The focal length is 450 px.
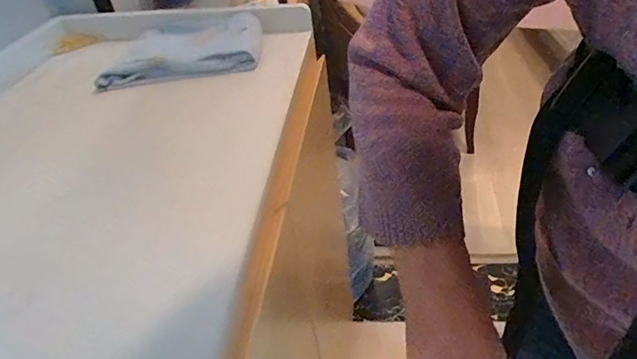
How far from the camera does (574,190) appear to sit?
0.796 feet

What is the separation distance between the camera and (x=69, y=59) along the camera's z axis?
2.086ft

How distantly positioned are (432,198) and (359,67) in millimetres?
97

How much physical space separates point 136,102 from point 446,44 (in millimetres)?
429

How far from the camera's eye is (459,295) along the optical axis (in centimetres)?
26.1

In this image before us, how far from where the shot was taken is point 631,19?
18.3cm

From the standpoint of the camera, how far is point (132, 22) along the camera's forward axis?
655 millimetres

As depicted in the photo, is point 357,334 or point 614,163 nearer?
point 614,163

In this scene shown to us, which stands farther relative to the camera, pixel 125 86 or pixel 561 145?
pixel 125 86

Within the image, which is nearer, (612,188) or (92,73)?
(612,188)

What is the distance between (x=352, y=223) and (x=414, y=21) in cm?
74.1

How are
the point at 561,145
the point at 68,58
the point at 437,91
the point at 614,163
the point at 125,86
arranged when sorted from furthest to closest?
the point at 68,58
the point at 125,86
the point at 437,91
the point at 561,145
the point at 614,163

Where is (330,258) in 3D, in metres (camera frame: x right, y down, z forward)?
(0.028, 0.163, 0.937)

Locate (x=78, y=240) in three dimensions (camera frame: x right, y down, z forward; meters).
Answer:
(-0.294, 0.074, 0.585)

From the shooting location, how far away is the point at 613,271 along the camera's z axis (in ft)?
0.756

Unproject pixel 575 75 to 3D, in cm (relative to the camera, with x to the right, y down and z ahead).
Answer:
(14.6, -5.8, 23.7)

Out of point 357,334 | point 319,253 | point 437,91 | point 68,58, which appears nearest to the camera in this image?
point 437,91

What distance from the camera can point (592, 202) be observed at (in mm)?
231

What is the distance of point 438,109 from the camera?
0.924ft

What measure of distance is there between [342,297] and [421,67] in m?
0.847

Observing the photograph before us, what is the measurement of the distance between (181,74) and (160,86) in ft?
0.100

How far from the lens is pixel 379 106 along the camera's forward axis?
0.281m

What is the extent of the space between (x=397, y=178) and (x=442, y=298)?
0.076 metres
